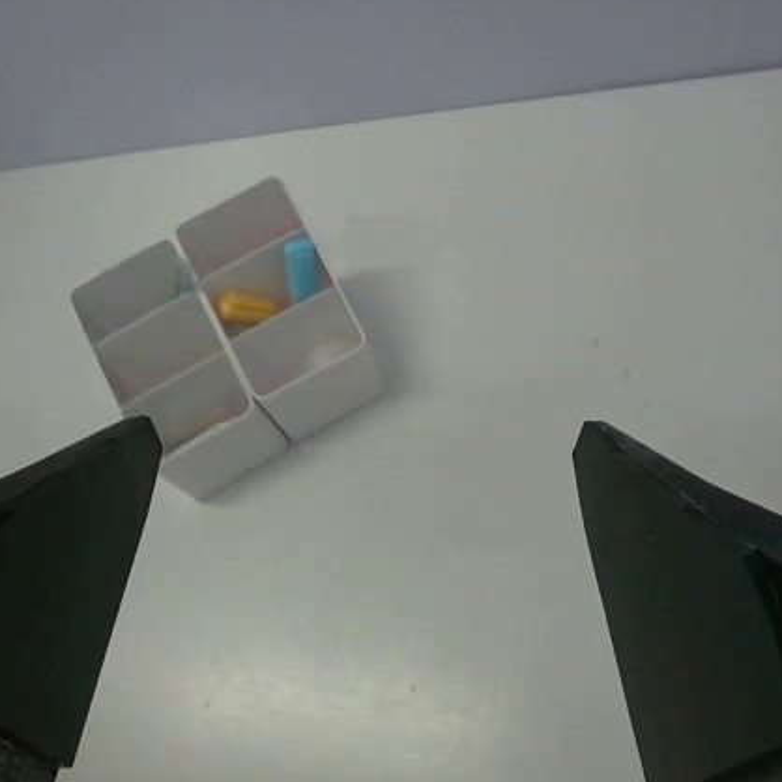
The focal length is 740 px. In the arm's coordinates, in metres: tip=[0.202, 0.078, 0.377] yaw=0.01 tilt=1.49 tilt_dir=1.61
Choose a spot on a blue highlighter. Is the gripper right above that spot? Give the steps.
Blue highlighter: at (302, 262)
Spot straight below the gripper: (578, 715)
Gap right in the image ≈ -0.150 m
Gap up in the image ≈ 0.298 m
Image right, in the arm's axes = (cos(yaw), sin(yaw)) = (cos(0.01), sin(0.01)) = (1.000, 0.010)
Image up, in the arm's axes = (-sin(yaw), cos(yaw)) = (-0.010, 1.000)
Move = gap right * image right + gap up * image up = -0.150 * (1.000, 0.010) + 0.298 * (-0.010, 1.000) = (-0.153, 0.296) m
New position = tip + move = (0.202, 0.078) + (-0.153, 0.296) = (0.049, 0.374) m
Distance to move = sqrt((-0.153)^2 + 0.296^2) = 0.333 m
Lined up (within 0.02 m)? 0.333 >= 0.02, so no
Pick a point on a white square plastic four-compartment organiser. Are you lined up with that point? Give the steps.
White square plastic four-compartment organiser: at (231, 393)
Spot straight below the gripper: (578, 715)
Gap right in the image ≈ -0.232 m
Gap up in the image ≈ 0.231 m
Image right, in the arm's axes = (cos(yaw), sin(yaw)) = (cos(0.01), sin(0.01)) = (1.000, 0.010)
Image up, in the arm's axes = (-sin(yaw), cos(yaw)) = (-0.010, 1.000)
Move = gap right * image right + gap up * image up = -0.232 * (1.000, 0.010) + 0.231 * (-0.010, 1.000) = (-0.234, 0.229) m
New position = tip + move = (0.202, 0.078) + (-0.234, 0.229) = (-0.032, 0.307) m
Distance to move = sqrt((-0.234)^2 + 0.229^2) = 0.327 m
Lined up (within 0.02 m)? 0.327 >= 0.02, so no
